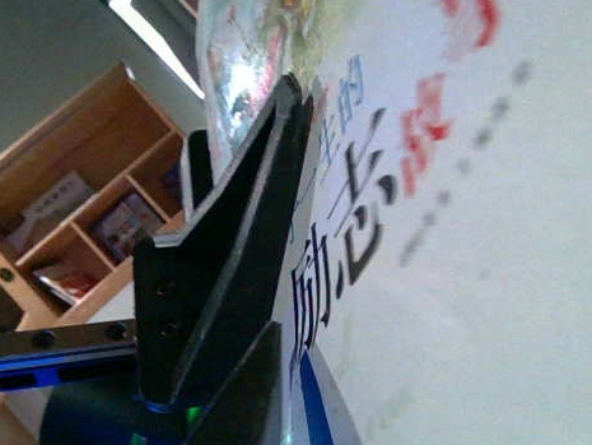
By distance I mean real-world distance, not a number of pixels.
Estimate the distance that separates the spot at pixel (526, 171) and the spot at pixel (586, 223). 0.013 m
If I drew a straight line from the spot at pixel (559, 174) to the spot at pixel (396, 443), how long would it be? 0.048 m
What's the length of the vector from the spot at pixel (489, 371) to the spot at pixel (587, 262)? 0.020 m
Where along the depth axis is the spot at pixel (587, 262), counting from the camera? 0.062 m
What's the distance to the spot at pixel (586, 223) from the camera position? 0.064 m
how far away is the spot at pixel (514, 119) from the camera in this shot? 0.077 m
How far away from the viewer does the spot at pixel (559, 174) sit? 0.069 m
